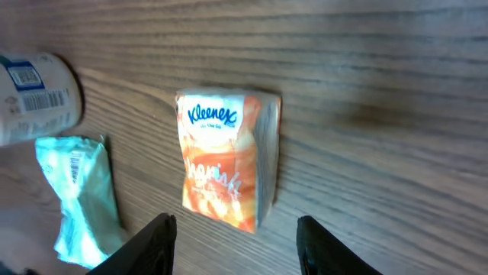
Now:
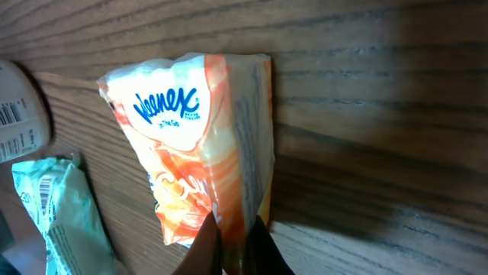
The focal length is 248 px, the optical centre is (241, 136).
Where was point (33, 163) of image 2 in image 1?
[54, 140]
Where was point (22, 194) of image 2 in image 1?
[44, 165]
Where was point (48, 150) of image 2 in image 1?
[70, 130]
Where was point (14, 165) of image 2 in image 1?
[37, 140]
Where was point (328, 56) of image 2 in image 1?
[310, 100]
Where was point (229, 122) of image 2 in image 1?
[256, 131]
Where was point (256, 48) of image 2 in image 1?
[270, 87]
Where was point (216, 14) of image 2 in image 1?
[247, 62]
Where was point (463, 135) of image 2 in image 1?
[372, 151]
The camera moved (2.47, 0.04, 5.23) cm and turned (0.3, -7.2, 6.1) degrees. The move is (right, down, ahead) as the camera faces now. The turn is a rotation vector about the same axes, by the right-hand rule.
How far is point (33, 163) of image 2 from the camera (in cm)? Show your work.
Same point in image 1: (54, 140)
Lens distortion: small
Without the rotation = (54, 140) rotated by (-0.3, 7.2, -6.1) degrees = (100, 158)
Parallax in x = 100 - 33 = 67 px
Pixels from centre = 100 - 241 = -141 px
Depth = (focal length * move right - pixels from centre * move ahead) / parallax = (248 * 2.47 - (-141) * 5.23) / 67 = (612.56 - (-737.43)) / 67 = 1349.99 / 67 = 20.1 cm
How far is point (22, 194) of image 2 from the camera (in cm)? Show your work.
Same point in image 1: (44, 165)
Lens distortion: small
Without the rotation = (44, 165) rotated by (-0.3, 7.2, -6.1) degrees = (94, 181)
Parallax in x = 94 - 22 = 72 px
Pixels from centre = 94 - 241 = -147 px
Depth = (focal length * move right - pixels from centre * move ahead) / parallax = (248 * 2.47 - (-147) * 5.23) / 72 = (612.56 - (-768.81)) / 72 = 1381.37 / 72 = 19.2 cm
